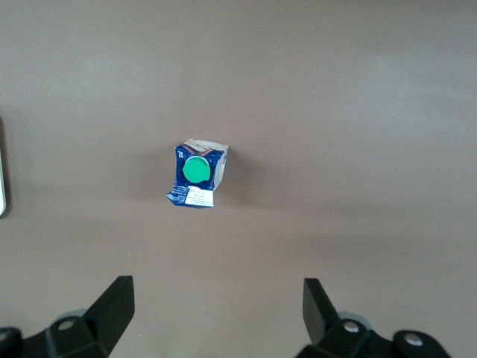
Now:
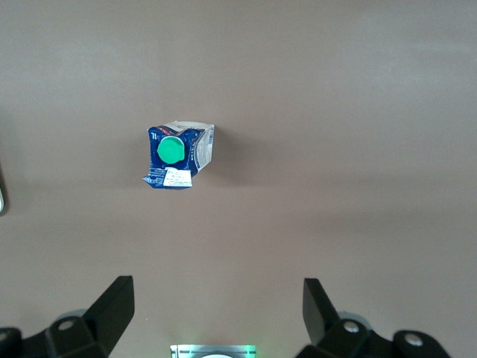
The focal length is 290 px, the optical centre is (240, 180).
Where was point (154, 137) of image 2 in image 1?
[181, 156]
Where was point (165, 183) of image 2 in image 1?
[186, 201]
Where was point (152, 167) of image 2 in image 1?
[176, 184]
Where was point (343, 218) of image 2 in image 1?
[345, 246]
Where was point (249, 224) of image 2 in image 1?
[253, 245]
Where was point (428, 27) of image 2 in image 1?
[434, 74]
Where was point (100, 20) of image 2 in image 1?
[129, 37]
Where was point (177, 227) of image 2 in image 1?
[180, 243]
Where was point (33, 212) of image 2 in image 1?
[35, 217]
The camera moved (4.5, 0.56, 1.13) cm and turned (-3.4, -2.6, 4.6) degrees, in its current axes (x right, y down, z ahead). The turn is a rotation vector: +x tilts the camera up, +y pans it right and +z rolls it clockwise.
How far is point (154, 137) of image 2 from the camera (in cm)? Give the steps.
In image 1: (181, 156)
Lens distortion: small
Without the rotation = (181, 156) rotated by (3.4, 2.6, -4.6) degrees = (192, 143)
Shift in x = 192 - 154 = 38 px
Pixels from centre = 192 - 240 = -48 px
Depth = (focal length × move right - pixels from centre × move ahead) / shift = (290 × 4.5 - (-48) × 1.13) / 38 = (1305 - (-54.24)) / 38 = 1359.24 / 38 = 35.8 cm
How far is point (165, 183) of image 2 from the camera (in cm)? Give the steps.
In image 1: (186, 201)
Lens distortion: small
Without the rotation = (186, 201) rotated by (3.4, 2.6, -4.6) degrees = (201, 187)
Shift in x = 201 - 165 = 36 px
Pixels from centre = 201 - 240 = -39 px
Depth = (focal length × move right - pixels from centre × move ahead) / shift = (290 × 4.5 - (-39) × 1.13) / 36 = (1305 - (-44.07)) / 36 = 1349.07 / 36 = 37.5 cm
